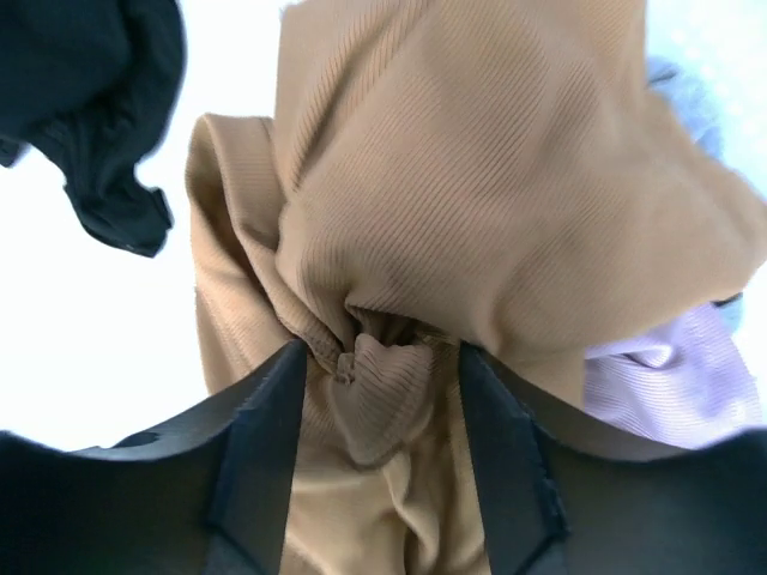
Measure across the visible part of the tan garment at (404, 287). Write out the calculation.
Physical size ≈ 19.3 cm
Endpoints: (198, 287), (741, 287)
Apparent size = 741 - 198 = 543 px
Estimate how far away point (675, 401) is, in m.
0.169
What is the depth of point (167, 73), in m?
0.319
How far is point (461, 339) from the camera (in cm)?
14.1
